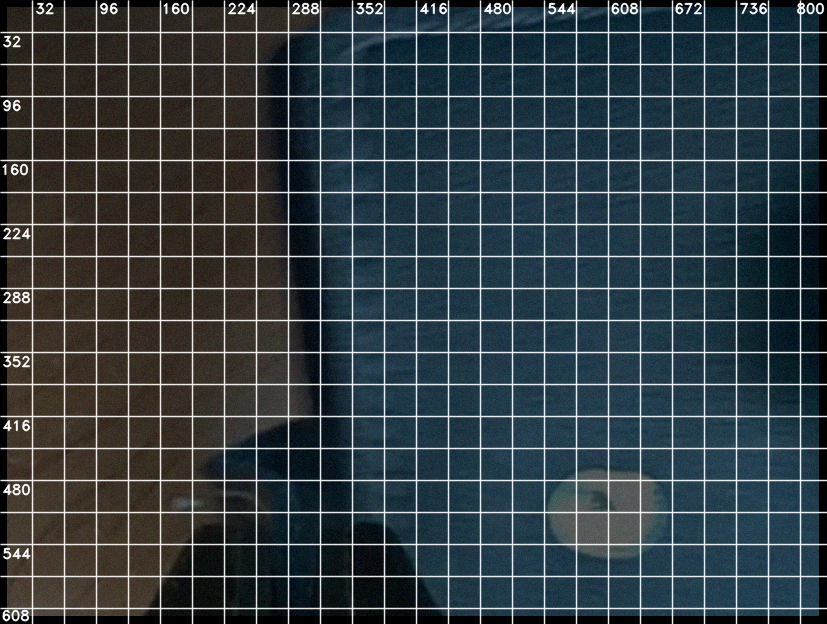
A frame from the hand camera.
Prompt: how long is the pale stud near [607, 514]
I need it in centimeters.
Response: 1.2 cm

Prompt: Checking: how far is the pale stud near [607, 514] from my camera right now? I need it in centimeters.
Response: 11.3 cm

